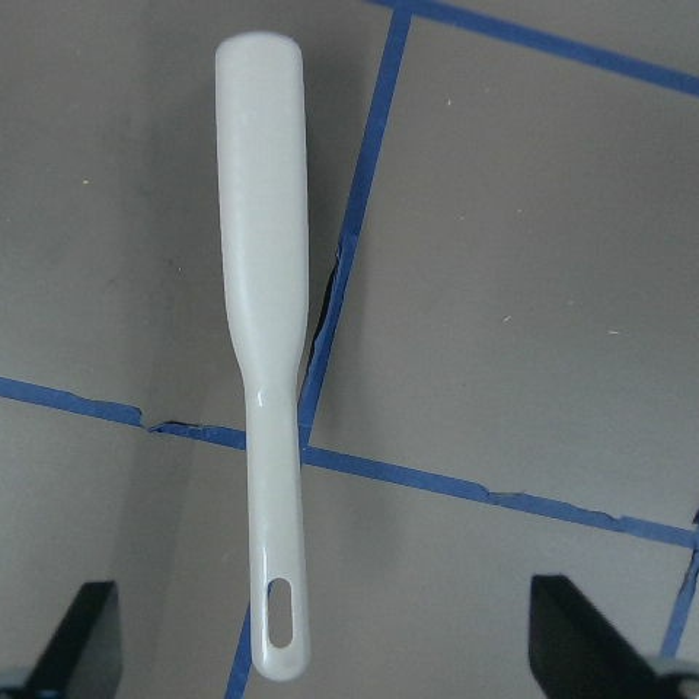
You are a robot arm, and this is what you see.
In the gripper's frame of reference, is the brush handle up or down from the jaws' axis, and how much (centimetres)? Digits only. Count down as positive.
-16.5
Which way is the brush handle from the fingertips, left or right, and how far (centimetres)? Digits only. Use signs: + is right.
-1.7
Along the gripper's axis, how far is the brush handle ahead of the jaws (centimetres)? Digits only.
14.6
